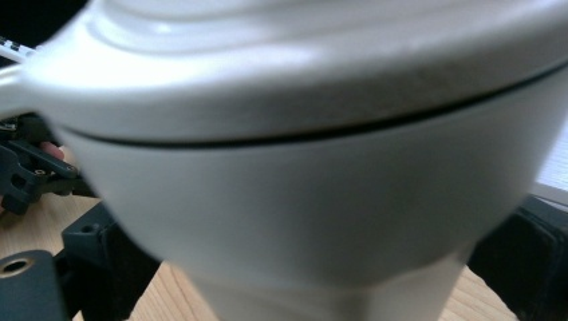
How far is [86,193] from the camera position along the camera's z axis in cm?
21.0

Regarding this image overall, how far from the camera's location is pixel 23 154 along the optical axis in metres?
0.187

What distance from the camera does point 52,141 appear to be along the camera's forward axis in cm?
25.2

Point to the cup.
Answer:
(315, 161)
